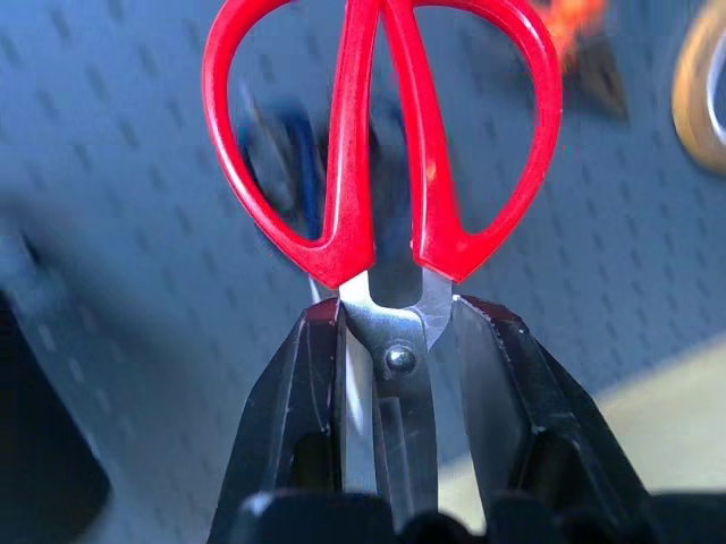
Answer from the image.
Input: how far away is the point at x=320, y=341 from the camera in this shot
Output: 8.1 centimetres
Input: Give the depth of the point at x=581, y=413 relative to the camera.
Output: 6.9 centimetres
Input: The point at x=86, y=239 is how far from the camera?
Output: 22.3 centimetres
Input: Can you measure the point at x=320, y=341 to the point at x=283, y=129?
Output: 15.9 centimetres
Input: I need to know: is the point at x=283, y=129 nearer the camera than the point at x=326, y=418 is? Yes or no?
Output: no
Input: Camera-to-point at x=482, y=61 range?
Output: 22.1 centimetres
